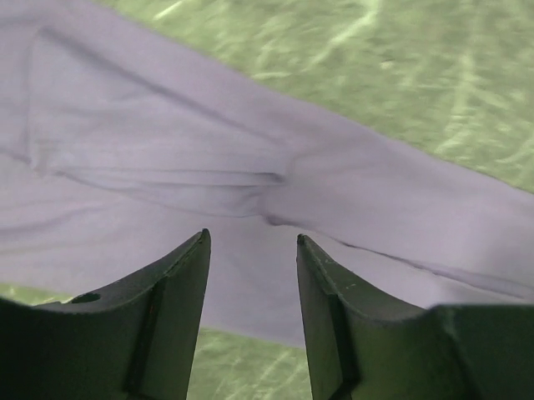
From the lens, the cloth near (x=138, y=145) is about two hundred fifty-six millimetres away.
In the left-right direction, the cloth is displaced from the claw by ninety-six millimetres to the left.
